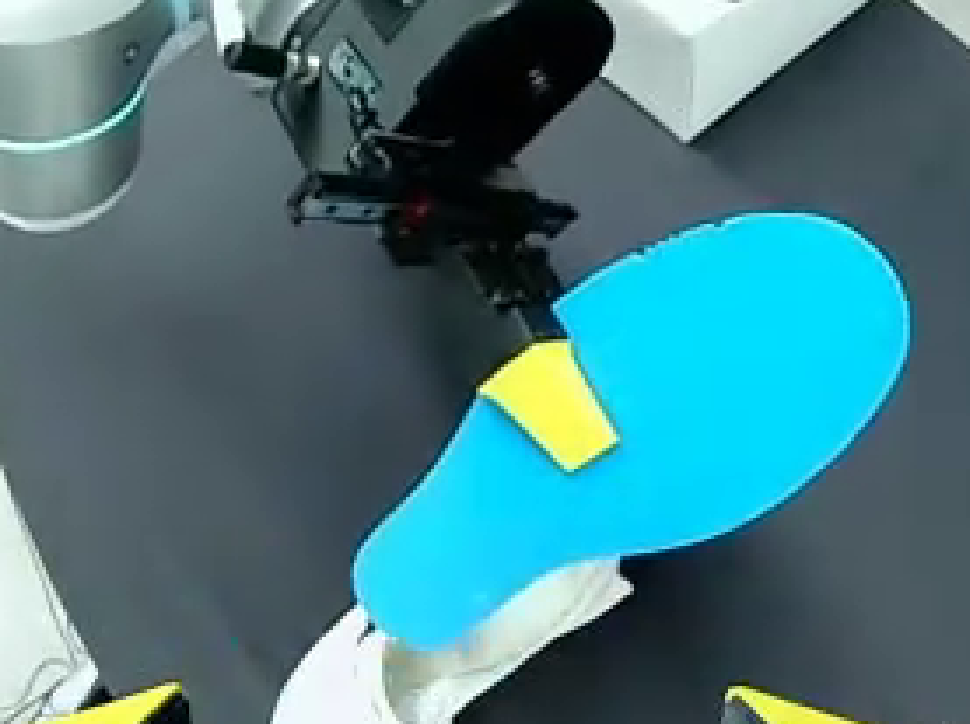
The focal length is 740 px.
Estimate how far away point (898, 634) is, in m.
0.441
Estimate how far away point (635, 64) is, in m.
0.506
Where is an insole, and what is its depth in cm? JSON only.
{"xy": [744, 341], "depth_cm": 19.3}
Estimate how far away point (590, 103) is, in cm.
57.1
